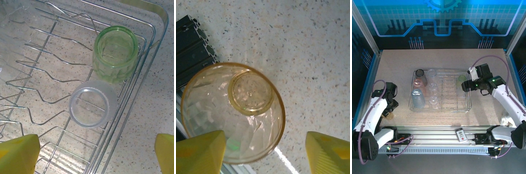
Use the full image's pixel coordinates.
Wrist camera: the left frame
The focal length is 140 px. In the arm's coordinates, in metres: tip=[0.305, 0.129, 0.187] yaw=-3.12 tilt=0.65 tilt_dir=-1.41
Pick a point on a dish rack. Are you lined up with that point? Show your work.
Dish rack: at (160, 13)
Going straight down, the gripper lands at: (106, 123)
Gap right in the picture ≈ 0.074 m
Gap up in the picture ≈ 0.136 m
Picture right, in the arm's axes = (cos(yaw), sin(yaw)) = (cos(-3.12), sin(-3.12)) = (-1.000, -0.022)
Picture up, in the arm's axes = (-sin(yaw), cos(yaw)) = (0.022, -1.000)
Move = gap right × picture right + gap up × picture up = 0.074 × (-1.000, -0.022) + 0.136 × (0.022, -1.000) = (-0.071, -0.138) m
Goal = tip + move = (0.305, 0.129) + (-0.071, -0.138) = (0.234, -0.009) m
Distance to move = √((-0.071)² + (-0.138)²) = 0.155 m
Lined up (within 0.02 m)? 0.155 ≥ 0.02, so no
